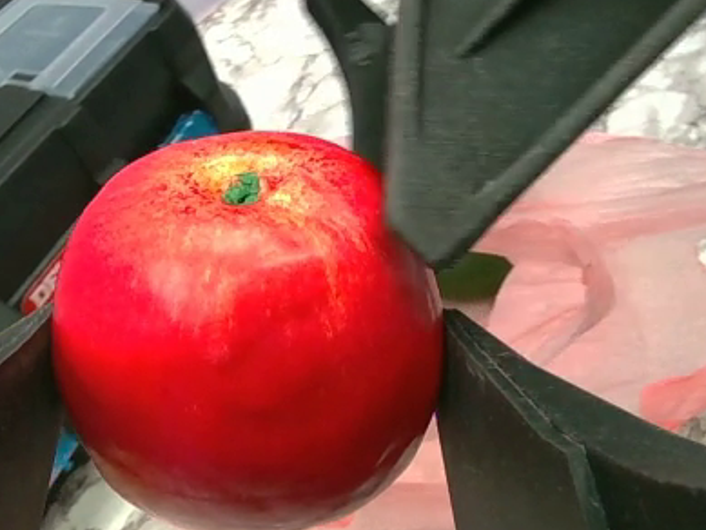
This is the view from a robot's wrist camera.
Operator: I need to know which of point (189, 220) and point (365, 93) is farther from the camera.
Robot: Point (365, 93)
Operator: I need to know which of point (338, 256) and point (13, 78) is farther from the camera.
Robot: Point (13, 78)
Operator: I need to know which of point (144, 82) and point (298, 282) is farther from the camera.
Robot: Point (144, 82)
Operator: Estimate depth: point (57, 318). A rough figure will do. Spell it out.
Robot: Twelve centimetres
